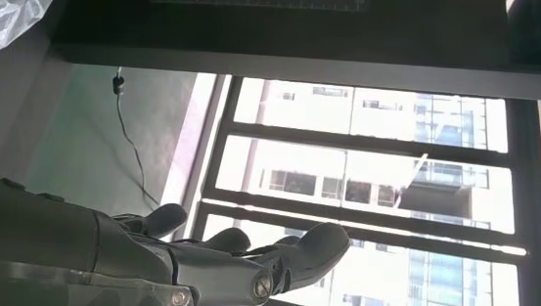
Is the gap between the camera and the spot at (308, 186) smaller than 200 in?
yes
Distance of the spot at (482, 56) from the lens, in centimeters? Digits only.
32.3
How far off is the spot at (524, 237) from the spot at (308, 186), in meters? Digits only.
1.200
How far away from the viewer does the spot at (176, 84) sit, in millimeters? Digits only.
750
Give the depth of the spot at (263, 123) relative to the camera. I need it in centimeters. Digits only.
288.1
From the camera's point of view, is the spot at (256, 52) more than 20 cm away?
yes
